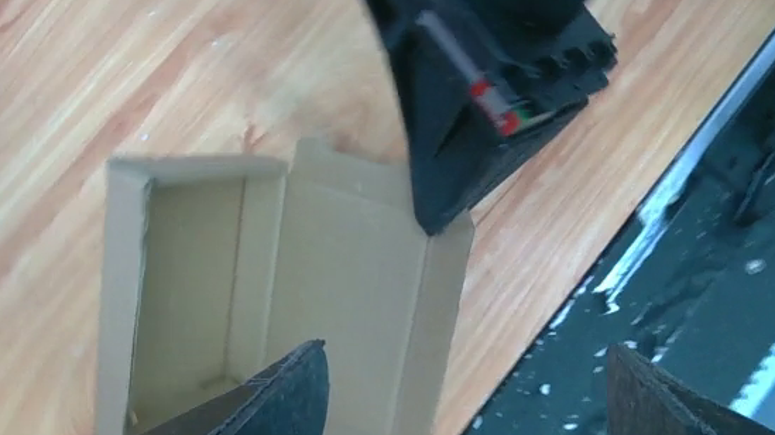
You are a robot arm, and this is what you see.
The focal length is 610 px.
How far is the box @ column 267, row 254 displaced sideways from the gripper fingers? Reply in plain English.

Maybe 105 millimetres left.

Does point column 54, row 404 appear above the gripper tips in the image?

No.

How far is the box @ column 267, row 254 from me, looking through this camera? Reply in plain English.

That's 318 millimetres.

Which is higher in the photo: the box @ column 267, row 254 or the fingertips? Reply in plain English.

In the photo, the box @ column 267, row 254 appears higher than the fingertips.

